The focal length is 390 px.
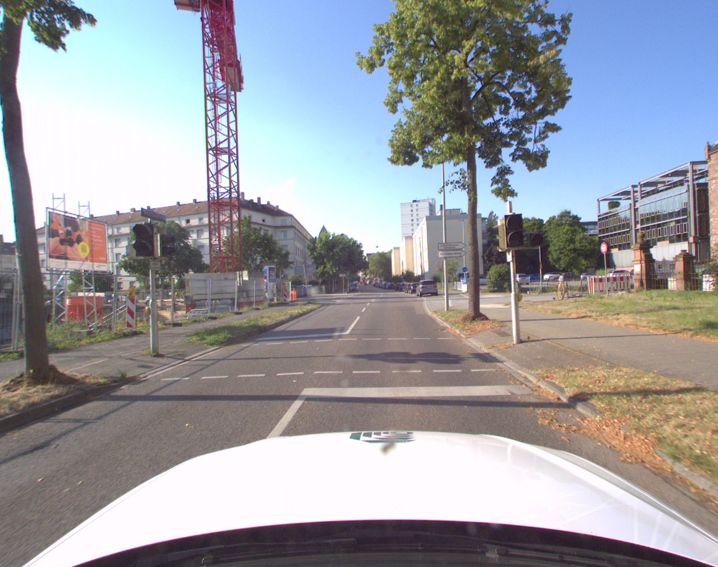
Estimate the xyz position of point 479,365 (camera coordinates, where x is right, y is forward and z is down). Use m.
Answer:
(2.25, 7.08, 1.49)

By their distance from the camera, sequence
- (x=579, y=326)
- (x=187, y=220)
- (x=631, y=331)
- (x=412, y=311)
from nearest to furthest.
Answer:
(x=631, y=331) → (x=579, y=326) → (x=412, y=311) → (x=187, y=220)

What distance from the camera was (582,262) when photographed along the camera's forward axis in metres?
75.6

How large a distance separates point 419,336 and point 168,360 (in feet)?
21.4

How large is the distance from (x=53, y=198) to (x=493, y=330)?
15.6m

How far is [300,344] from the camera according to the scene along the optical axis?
34.4 feet

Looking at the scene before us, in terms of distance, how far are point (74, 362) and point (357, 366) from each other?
5907 mm

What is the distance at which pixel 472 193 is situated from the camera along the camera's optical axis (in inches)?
494

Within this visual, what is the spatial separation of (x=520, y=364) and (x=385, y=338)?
450cm

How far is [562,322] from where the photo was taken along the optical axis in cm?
1114

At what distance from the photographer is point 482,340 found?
977cm

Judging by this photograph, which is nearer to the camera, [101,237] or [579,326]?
[579,326]

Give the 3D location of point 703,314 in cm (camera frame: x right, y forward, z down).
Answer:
(918, 991, 81)

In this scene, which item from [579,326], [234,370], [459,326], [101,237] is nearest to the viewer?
[234,370]

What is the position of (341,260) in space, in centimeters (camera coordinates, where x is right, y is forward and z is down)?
(-299, 6867, -408)

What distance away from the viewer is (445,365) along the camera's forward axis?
715 cm

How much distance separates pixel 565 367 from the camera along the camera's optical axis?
606cm

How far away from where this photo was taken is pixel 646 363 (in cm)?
583

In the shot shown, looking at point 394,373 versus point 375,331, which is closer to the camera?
point 394,373

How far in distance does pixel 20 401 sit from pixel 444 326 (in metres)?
11.1

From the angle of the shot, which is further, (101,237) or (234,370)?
(101,237)

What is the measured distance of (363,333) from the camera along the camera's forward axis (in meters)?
12.1

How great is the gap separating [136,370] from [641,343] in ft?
32.9
